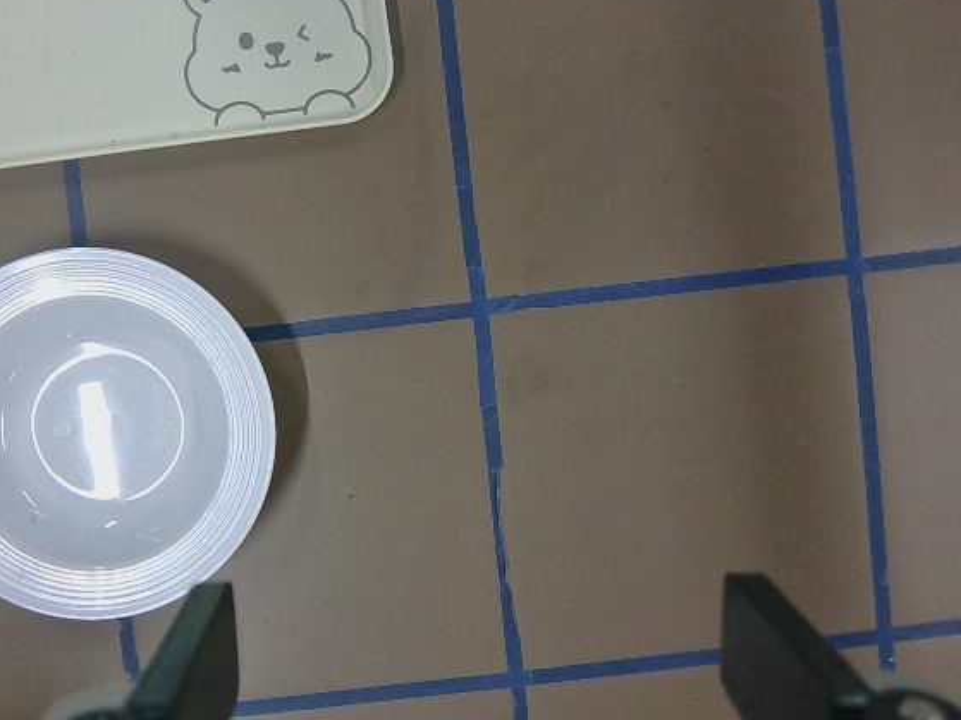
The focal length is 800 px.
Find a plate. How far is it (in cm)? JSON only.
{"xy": [88, 406], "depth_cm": 49.8}
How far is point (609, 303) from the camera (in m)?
0.502
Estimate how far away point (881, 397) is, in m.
0.504
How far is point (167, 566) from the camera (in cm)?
48.3
